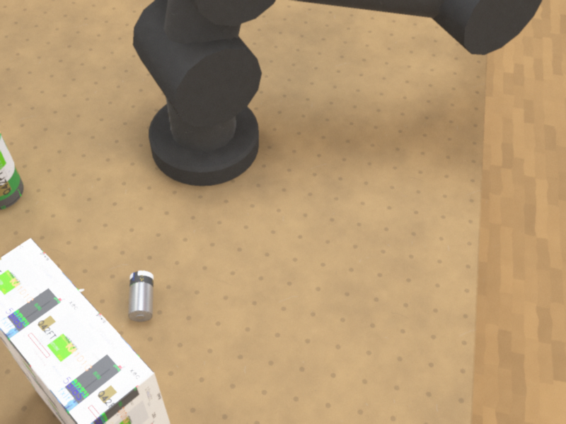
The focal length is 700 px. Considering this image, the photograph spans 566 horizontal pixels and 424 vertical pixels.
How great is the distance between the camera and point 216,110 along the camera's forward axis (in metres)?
0.791

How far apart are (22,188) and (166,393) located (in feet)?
1.080

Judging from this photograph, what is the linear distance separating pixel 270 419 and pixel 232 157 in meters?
0.324

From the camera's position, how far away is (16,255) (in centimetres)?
55.7

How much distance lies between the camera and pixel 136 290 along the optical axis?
0.756m

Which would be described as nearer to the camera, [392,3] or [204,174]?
[392,3]

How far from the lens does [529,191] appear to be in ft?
6.694

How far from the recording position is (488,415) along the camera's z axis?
163.1 cm

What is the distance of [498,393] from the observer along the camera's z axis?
1.663 meters

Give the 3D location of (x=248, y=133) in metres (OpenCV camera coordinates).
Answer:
(-0.044, -0.099, 0.885)

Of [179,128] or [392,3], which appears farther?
[179,128]

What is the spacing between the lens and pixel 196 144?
33.62 inches

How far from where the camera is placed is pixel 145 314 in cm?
74.8

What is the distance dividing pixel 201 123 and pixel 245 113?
125 millimetres

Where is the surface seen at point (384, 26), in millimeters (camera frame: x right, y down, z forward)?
(157, -287, 1074)

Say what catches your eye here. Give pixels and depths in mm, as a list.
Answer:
- battery (141,296): 751 mm

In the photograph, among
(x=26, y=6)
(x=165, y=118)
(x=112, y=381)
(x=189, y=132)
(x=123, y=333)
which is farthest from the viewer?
(x=26, y=6)

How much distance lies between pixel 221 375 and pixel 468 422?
25.5 centimetres
